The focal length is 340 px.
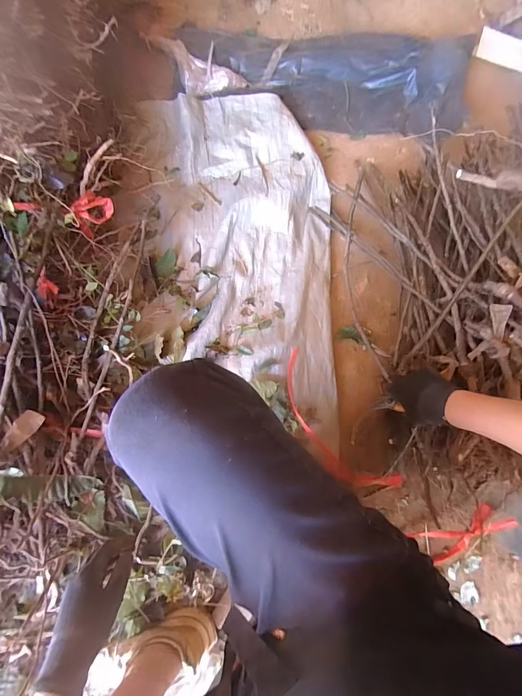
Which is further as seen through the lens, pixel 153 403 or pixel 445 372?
pixel 445 372

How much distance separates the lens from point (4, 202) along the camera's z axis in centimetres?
49.5

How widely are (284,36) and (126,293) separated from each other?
740mm

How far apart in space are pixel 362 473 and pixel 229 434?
50.4 centimetres

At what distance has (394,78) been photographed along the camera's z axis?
0.754 meters

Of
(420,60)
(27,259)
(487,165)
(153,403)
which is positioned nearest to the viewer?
(153,403)

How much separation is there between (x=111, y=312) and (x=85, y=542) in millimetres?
387

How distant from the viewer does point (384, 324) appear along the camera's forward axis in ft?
2.480

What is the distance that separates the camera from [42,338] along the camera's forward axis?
0.554 meters

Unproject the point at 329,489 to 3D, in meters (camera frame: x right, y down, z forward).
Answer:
(0.077, 0.158, 0.376)

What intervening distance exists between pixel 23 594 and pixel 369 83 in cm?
125.4

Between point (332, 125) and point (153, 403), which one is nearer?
point (153, 403)

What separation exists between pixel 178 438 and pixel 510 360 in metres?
0.500

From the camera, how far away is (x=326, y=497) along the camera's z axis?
1.203ft

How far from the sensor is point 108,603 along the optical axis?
15.76 inches

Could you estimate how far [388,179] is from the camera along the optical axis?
0.754 meters

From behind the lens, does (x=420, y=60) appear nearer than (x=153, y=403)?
No

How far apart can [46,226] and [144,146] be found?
28.1 centimetres

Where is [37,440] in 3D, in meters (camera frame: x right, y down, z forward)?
(-0.388, 0.161, 0.585)

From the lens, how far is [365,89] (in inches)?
30.39

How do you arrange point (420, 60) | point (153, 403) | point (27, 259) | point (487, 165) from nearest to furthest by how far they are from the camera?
point (153, 403) < point (27, 259) < point (487, 165) < point (420, 60)

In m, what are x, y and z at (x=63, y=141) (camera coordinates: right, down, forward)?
(-0.318, -0.333, 0.543)

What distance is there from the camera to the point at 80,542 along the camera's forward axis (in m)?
0.546
